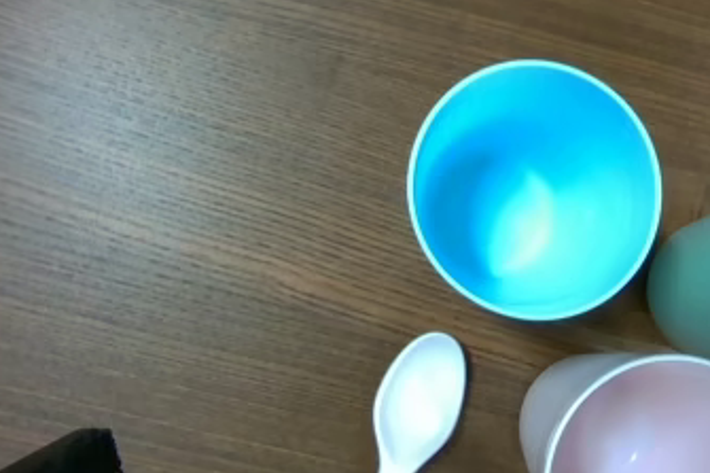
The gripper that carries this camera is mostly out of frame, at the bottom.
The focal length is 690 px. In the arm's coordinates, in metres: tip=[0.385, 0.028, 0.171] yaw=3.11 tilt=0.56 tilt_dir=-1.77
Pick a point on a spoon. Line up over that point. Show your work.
Spoon: pixel (420, 395)
Spot straight below the gripper: (403, 349)
Error right in the image ~ 0.008 m
Error up in the image ~ -0.017 m
Image right, in the arm's axes = (cos(yaw), sin(yaw)) = (cos(3.11), sin(3.11)) = (-1.000, 0.032)
Image up, in the arm's axes = (-sin(yaw), cos(yaw)) = (-0.032, -1.000)
Move = error right * image right + error up * image up = 0.008 * (-1.000, 0.032) + (-0.017) * (-0.032, -1.000) = (-0.007, 0.017) m
Goal = tip + move = (0.385, 0.028) + (-0.007, 0.017) = (0.378, 0.045) m
Distance to move = sqrt((-0.007)**2 + 0.017**2) = 0.018 m
Lined up before the move (within 0.02 m)? 0.018 < 0.02, so yes
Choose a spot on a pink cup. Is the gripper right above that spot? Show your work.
Pink cup: pixel (651, 431)
Spot straight below the gripper: (403, 349)
Error right in the image ~ 0.092 m
Error up in the image ~ -0.028 m
Image right, in the arm's axes = (cos(yaw), sin(yaw)) = (cos(3.11), sin(3.11)) = (-1.000, 0.032)
Image up, in the arm's axes = (-sin(yaw), cos(yaw)) = (-0.032, -1.000)
Move = error right * image right + error up * image up = 0.092 * (-1.000, 0.032) + (-0.028) * (-0.032, -1.000) = (-0.091, 0.031) m
Goal = tip + move = (0.385, 0.028) + (-0.091, 0.031) = (0.294, 0.059) m
Distance to move = sqrt((-0.091)**2 + 0.031**2) = 0.096 m
Lined up (within 0.02 m)? 0.096 >= 0.02, so no
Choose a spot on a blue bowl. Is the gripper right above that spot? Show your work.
Blue bowl: pixel (533, 162)
Spot straight below the gripper: (403, 349)
Error right in the image ~ 0.052 m
Error up in the image ~ 0.076 m
Image right, in the arm's axes = (cos(yaw), sin(yaw)) = (cos(3.11), sin(3.11)) = (-1.000, 0.032)
Image up, in the arm's axes = (-sin(yaw), cos(yaw)) = (-0.032, -1.000)
Move = error right * image right + error up * image up = 0.052 * (-1.000, 0.032) + 0.076 * (-0.032, -1.000) = (-0.054, -0.074) m
Goal = tip + move = (0.385, 0.028) + (-0.054, -0.074) = (0.331, -0.046) m
Distance to move = sqrt((-0.054)**2 + (-0.074)**2) = 0.092 m
Lined up (within 0.02 m)? 0.092 >= 0.02, so no
